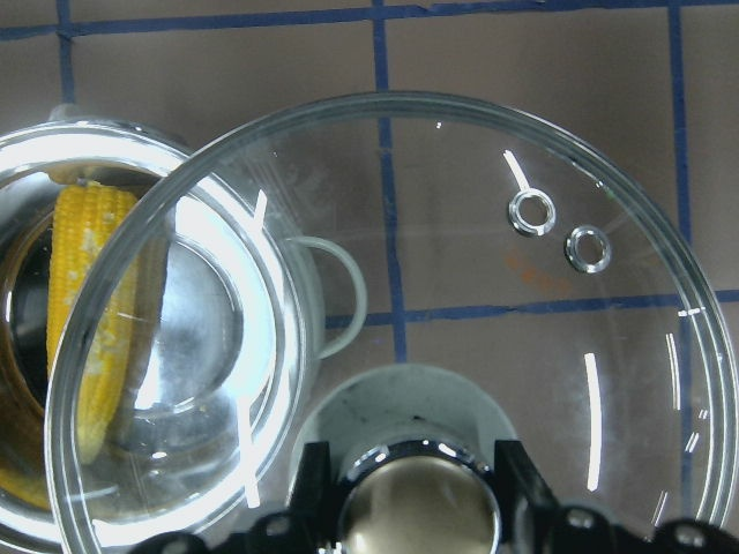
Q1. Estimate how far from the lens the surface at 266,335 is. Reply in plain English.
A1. It's about 0.297 m away.

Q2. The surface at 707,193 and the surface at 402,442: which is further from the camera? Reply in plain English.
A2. The surface at 707,193 is more distant.

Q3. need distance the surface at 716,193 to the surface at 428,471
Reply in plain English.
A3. Approximately 0.417 m.

